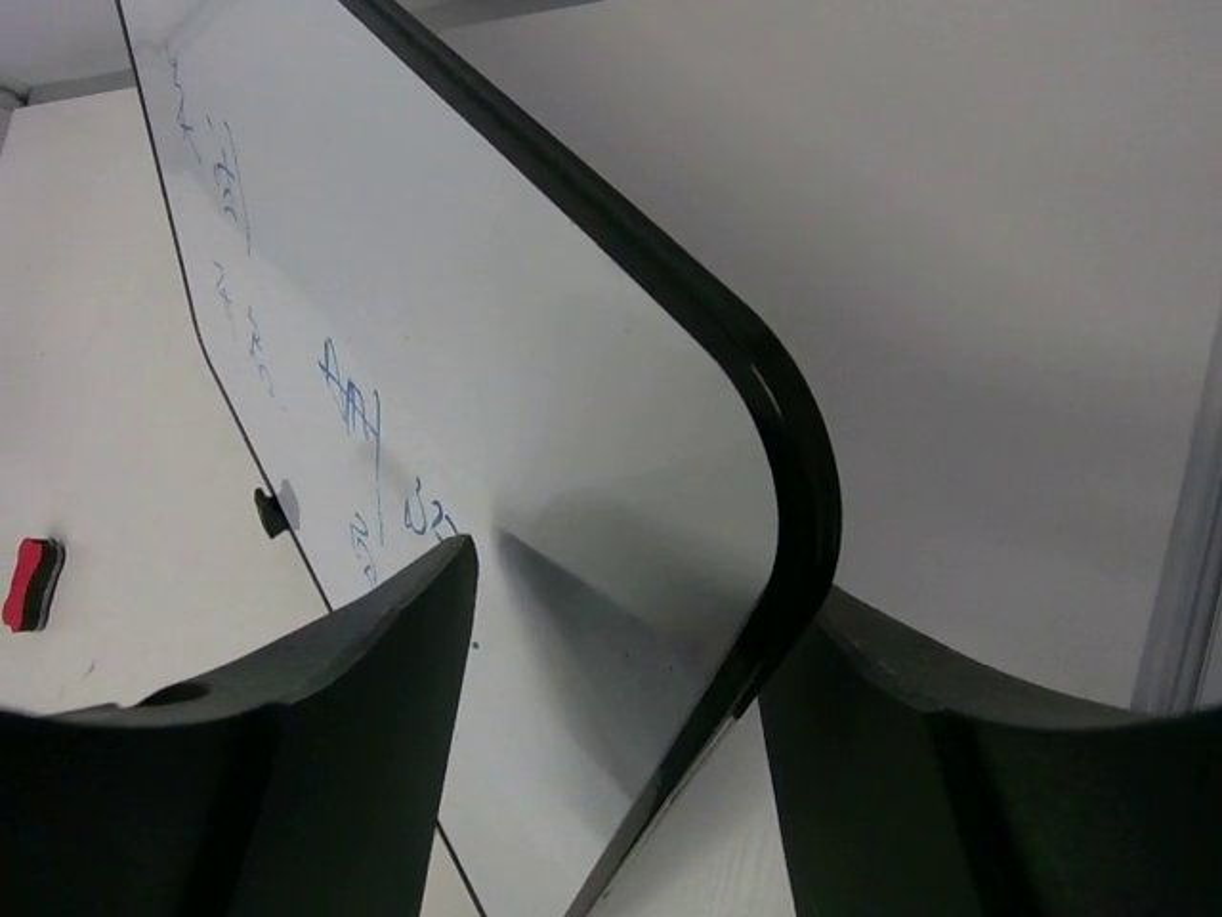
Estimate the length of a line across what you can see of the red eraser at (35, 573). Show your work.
Real size: about 7.4 cm
Edge pixels: (20, 630), (46, 538)
Size in the image = sqrt((46 - 20)^2 + (630 - 538)^2) = 96 px
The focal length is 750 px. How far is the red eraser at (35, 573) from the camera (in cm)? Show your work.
Depth = focal length * real size / size in the image = 750 * 7.4 / 96 = 57.8 cm
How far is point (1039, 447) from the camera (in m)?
0.242
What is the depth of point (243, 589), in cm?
45.9
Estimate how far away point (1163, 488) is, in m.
0.225
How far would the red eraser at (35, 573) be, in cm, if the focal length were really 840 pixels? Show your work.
Depth = focal length * real size / size in the image = 840 * 7.4 / 96 = 64.8 cm
